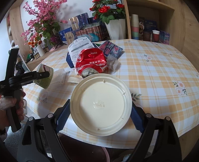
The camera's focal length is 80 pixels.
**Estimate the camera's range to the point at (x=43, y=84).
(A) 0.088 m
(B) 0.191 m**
B

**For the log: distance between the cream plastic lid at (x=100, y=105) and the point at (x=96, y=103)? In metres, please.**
0.007 m

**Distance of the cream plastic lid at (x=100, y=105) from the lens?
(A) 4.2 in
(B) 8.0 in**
A

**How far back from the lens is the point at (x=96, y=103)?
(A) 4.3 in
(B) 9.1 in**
A

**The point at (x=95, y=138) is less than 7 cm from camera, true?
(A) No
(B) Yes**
A

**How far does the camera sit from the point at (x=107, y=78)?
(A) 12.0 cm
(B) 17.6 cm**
A

